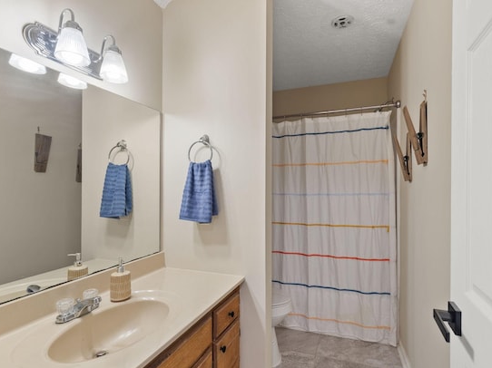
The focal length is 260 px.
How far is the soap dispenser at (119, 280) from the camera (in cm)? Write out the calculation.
Edge pixels: (120, 258), (120, 302)
Real size: about 19.8 cm
Size in pixels = 302 - 258 = 44 px
Depth = focal length * real size / size in pixels = 260 * 19.8 / 44 = 117.0 cm
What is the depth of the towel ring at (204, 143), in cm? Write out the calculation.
Edge pixels: (208, 135), (208, 159)
Real size: about 14.3 cm
Size in pixels = 159 - 135 = 24 px
Depth = focal length * real size / size in pixels = 260 * 14.3 / 24 = 154.9 cm
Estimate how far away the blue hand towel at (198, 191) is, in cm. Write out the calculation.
Edge pixels: (208, 159), (197, 222)
Real size: about 36.8 cm
Size in pixels = sqrt((208 - 197)^2 + (222 - 159)^2) = 64 px
Depth = focal length * real size / size in pixels = 260 * 36.8 / 64 = 149.5 cm
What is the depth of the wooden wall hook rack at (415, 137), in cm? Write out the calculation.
Edge pixels: (422, 101), (424, 165)
Real size: about 36.0 cm
Size in pixels = sqrt((424 - 422)^2 + (165 - 101)^2) = 64 px
Depth = focal length * real size / size in pixels = 260 * 36.0 / 64 = 146.2 cm
